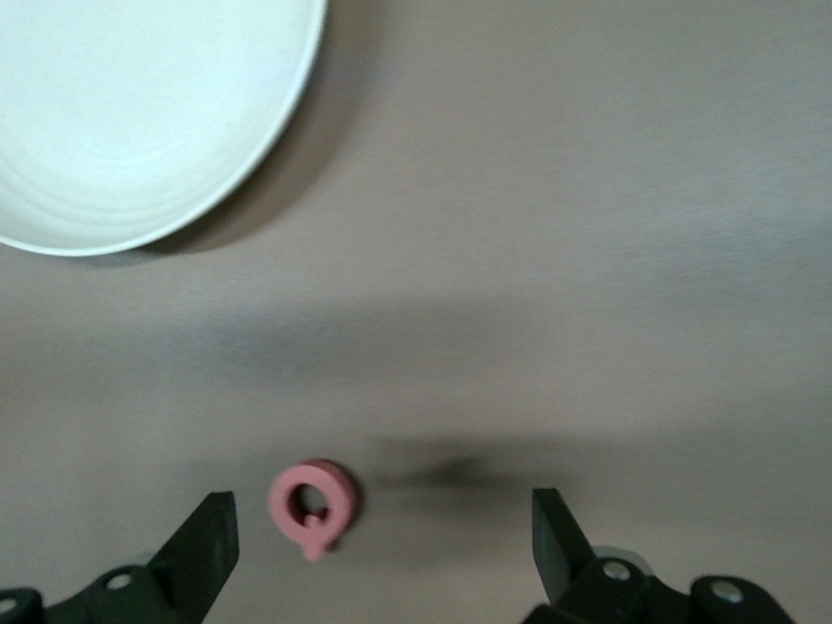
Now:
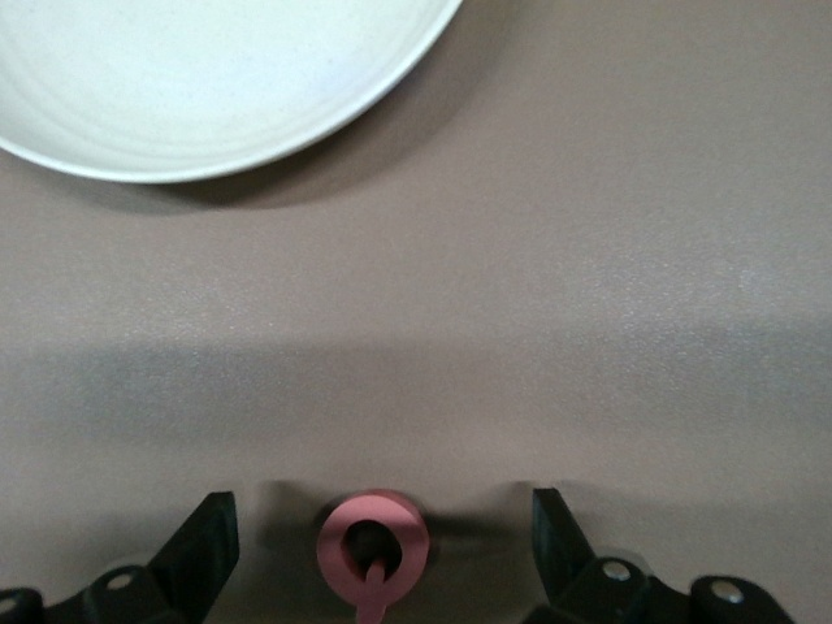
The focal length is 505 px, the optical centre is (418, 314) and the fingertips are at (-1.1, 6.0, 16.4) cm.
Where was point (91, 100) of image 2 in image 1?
[58, 183]
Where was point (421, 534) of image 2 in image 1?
[346, 491]
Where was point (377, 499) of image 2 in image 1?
[310, 468]
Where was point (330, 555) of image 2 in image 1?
[278, 508]
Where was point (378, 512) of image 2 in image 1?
[312, 478]
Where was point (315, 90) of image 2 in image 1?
[220, 151]
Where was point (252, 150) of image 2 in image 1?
[180, 210]
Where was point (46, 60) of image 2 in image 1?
[21, 155]
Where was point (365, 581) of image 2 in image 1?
[306, 526]
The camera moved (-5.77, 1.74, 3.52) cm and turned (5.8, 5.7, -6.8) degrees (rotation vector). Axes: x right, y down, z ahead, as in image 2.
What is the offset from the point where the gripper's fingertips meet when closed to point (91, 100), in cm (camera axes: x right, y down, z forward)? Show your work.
Same point in image 1: (58, 183)
Lens distortion: small
Corrected for the turn = (58, 183) rotated by (-5.8, -5.7, 6.8) degrees = (4, 182)
Disparity in x = 4 - 91 = -87 px
Pixels from centre = 4 - 418 = -414 px
Depth = (focal length · move right - pixels from centre · move ahead) / disparity = (505 · (-5.77) - (-414) · 3.52) / (-87) = (-2913.85 - (-1457.28)) / (-87) = -1456.57 / (-87) = 16.7 cm
Right of the camera ≈ -11.0 cm
Down from the camera ≈ -7.2 cm
Offset = (right, down, depth) - fingertips = (-11.0, -7.2, 16.7) - (-1.1, 6.0, 16.4) = (-9.9, -13.2, 0.3) cm
Between the fingers? no
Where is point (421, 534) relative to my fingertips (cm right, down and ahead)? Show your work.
Same point in image 1: (346, 491)
Lens distortion: small
Corrected for the turn = (346, 491) rotated by (-5.8, -5.7, 6.8) degrees = (265, 542)
Disparity in x = 265 - 421 = -156 px
Pixels from centre = 265 - 418 = -153 px
Depth = (focal length · move right - pixels from centre · move ahead) / disparity = (505 · (-5.77) - (-153) · 3.52) / (-156) = (-2913.85 - (-538.56)) / (-156) = -2375.29 / (-156) = 15.2 cm
Right of the camera = (x - centre x) · depth / focal length = (421 - 418) · 15.2 / 505 = 0.1 cm
Down from the camera = (y - centre y) · depth / focal length = (534 - 314) · 15.2 / 505 = 6.6 cm
Offset = (right, down, depth) - fingertips = (0.1, 6.6, 15.2) - (-1.1, 6.0, 16.4) = (1.2, 0.6, -1.2) cm
Between the fingers? yes
